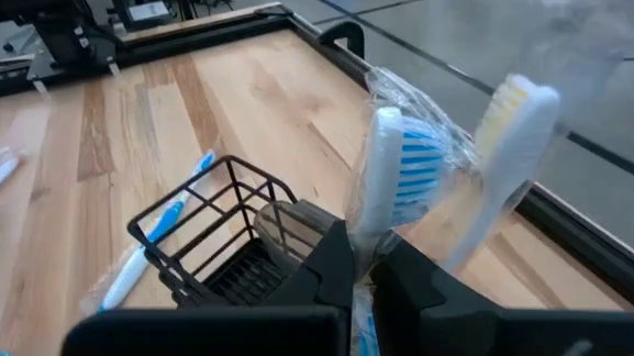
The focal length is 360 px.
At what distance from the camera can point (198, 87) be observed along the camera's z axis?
52.3 cm

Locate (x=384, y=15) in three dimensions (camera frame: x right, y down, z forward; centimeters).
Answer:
(60.4, -146.2, 317.8)

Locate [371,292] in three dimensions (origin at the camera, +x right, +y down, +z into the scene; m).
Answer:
(0.014, 0.029, 0.089)

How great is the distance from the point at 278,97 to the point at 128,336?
0.465 metres

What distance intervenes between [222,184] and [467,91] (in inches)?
82.33

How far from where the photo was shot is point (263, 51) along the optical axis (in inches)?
23.81

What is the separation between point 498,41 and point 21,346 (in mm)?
3050

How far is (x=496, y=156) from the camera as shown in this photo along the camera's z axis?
0.297ft

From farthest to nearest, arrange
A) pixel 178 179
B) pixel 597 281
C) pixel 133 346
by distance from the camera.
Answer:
1. pixel 178 179
2. pixel 597 281
3. pixel 133 346

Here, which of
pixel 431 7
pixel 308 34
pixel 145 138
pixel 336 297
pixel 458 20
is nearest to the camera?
pixel 336 297

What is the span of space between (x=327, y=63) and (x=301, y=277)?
0.518 metres

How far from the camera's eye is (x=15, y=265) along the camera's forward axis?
0.305 m

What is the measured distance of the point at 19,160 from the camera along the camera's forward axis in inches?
16.51

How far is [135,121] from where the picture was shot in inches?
18.32

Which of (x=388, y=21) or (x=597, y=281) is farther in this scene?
(x=388, y=21)

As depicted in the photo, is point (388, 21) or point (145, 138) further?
point (388, 21)

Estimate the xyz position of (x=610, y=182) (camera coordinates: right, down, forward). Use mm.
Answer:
(1248, 21, 1476)

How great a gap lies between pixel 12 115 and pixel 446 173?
24.56 inches

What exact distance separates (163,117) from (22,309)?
0.266m

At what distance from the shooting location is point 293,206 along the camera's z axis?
199 mm

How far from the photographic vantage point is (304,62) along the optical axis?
1.834ft

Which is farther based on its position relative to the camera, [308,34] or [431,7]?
[431,7]

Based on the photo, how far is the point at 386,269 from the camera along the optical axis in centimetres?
7.6
